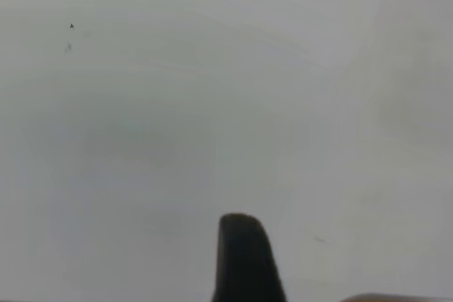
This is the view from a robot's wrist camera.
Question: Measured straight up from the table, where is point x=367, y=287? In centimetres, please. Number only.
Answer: 0.0

